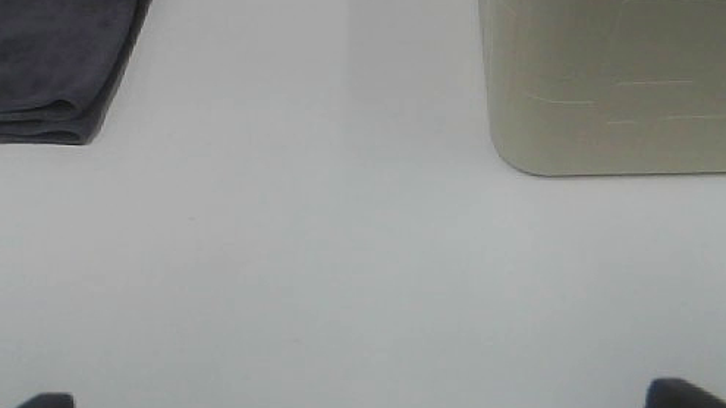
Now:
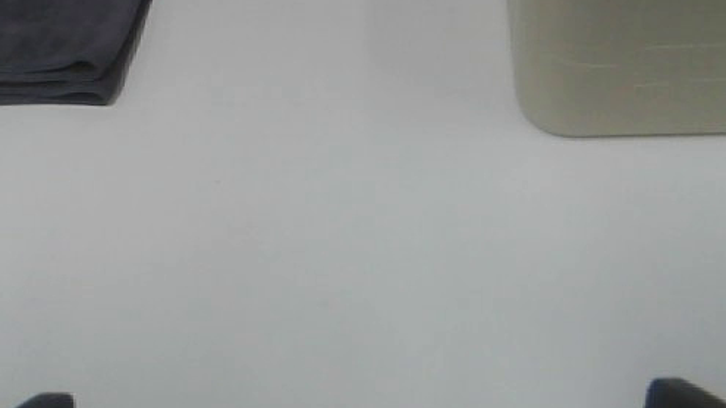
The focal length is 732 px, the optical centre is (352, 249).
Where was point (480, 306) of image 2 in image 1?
[457, 344]
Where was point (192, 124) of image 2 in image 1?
[169, 162]
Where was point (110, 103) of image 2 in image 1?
[88, 142]
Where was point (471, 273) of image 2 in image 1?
[448, 311]
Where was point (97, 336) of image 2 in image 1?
[61, 375]
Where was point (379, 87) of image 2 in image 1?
[357, 128]
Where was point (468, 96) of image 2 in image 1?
[445, 137]
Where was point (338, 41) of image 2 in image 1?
[317, 84]
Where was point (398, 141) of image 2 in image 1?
[375, 180]
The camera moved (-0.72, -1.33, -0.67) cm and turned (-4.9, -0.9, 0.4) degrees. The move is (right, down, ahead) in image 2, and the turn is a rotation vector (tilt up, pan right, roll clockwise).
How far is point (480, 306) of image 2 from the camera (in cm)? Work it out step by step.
In image 1: (457, 344)
Lens distortion: small
Without the rotation = (457, 344) rotated by (4.9, 0.9, -0.4) degrees = (468, 280)
Parallax in y = 280 - 306 = -26 px
Pixels from centre = 280 - 249 = 31 px
Depth = (focal length · move down - pixels from centre · move ahead) / parallax = (732 · (-1.33) - 31 · (-0.67)) / (-26) = (-973.56 - (-20.77)) / (-26) = -952.79 / (-26) = 36.6 cm
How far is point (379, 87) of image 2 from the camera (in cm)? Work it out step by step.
In image 1: (357, 128)
Lens distortion: small
Without the rotation = (357, 128) rotated by (4.9, 0.9, -0.4) degrees = (368, 62)
Parallax in y = 62 - 87 = -25 px
Pixels from centre = 62 - 249 = -187 px
Depth = (focal length · move down - pixels from centre · move ahead) / parallax = (732 · (-1.33) - (-187) · (-0.67)) / (-25) = (-973.56 - 125.29) / (-25) = -1098.85 / (-25) = 44.0 cm
